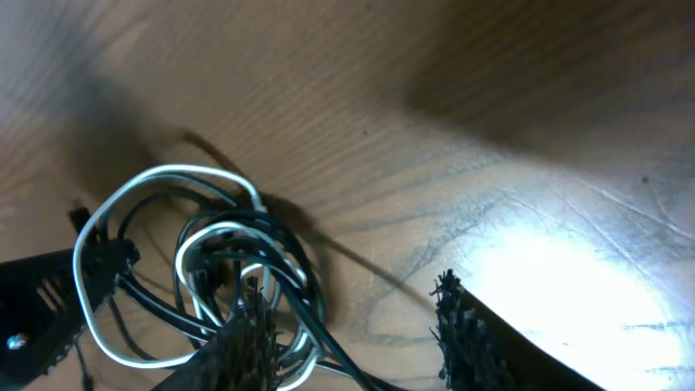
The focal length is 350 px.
The spot at column 168, row 171 sits 23.9 cm from the camera.
The spot at column 647, row 232 appears at a camera distance of 12.2 cm.
The distance from the spot at column 173, row 152 to the spot at column 168, row 171 is 1.3 cm.
The spot at column 513, row 160 has a depth from the camera of 13.8 cm.
From the lens, the spot at column 403, row 317 is about 18.2 cm away.
The camera depth at the spot at column 518, row 17 is 12.5 cm.
The distance from the camera to the spot at column 323, row 293 comes out to 20.5 cm.
